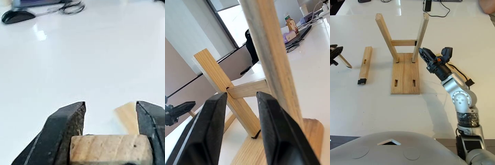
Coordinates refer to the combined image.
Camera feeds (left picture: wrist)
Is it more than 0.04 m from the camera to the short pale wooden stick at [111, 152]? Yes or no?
Yes

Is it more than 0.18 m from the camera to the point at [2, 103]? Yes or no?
Yes

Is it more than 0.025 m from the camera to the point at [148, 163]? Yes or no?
Yes

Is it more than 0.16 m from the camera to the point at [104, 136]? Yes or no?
No

